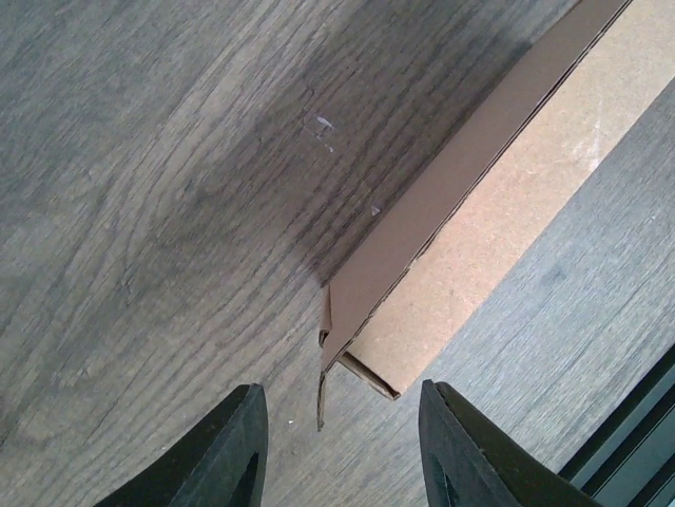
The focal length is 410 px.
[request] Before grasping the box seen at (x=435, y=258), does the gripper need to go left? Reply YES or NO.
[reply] NO
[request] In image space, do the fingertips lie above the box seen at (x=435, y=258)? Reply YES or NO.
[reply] NO.
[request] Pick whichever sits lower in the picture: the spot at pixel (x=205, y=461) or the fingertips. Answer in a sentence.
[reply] The spot at pixel (x=205, y=461) is lower in the picture.
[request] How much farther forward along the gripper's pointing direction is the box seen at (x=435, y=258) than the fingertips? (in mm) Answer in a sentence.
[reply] Only counting the approach direction, the box seen at (x=435, y=258) is forward of the fingertip plane by 44 mm.
